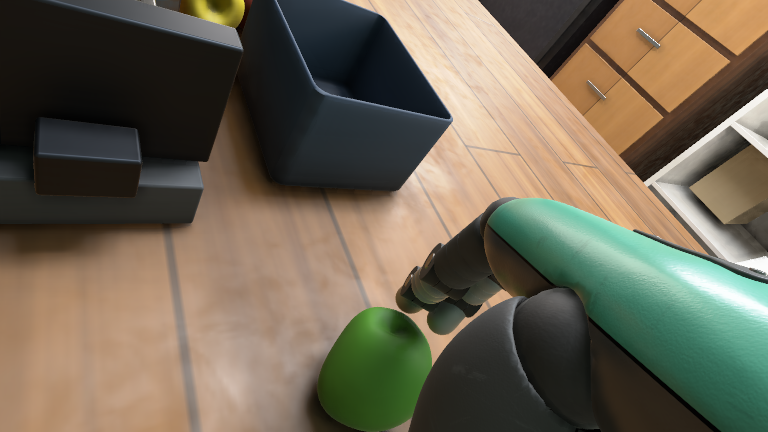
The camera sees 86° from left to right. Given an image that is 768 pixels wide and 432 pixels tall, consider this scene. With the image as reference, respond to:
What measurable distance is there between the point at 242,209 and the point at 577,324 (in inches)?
9.72

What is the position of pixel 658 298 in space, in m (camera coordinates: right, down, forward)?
(0.050, 0.015, 0.075)

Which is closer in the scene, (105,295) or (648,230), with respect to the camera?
(105,295)

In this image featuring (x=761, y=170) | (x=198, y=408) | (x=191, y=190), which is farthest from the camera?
(x=761, y=170)

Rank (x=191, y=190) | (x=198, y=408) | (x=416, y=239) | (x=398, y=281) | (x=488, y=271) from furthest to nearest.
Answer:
1. (x=416, y=239)
2. (x=398, y=281)
3. (x=191, y=190)
4. (x=198, y=408)
5. (x=488, y=271)

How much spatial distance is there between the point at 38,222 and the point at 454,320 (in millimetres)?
230

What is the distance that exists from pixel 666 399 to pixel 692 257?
1.37 inches

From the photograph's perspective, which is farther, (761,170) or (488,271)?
(761,170)

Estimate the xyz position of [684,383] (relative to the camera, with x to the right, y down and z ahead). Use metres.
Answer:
(0.046, 0.026, 0.063)

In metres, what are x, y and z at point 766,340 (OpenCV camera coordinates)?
(0.056, 0.018, 0.061)

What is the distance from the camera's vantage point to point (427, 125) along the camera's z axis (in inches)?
12.86

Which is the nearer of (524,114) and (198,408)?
(198,408)

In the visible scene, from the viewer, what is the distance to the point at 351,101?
27.6cm

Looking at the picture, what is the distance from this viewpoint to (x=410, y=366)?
0.20m

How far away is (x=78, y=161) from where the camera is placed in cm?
18.2

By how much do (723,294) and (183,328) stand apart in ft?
0.74

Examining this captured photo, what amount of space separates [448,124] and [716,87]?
2.29 m

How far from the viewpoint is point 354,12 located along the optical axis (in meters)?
0.40

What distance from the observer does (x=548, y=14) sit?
8.533ft

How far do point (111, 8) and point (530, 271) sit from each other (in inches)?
7.59

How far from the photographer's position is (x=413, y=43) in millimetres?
682

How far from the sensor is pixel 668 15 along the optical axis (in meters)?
2.06

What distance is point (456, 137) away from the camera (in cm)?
53.6
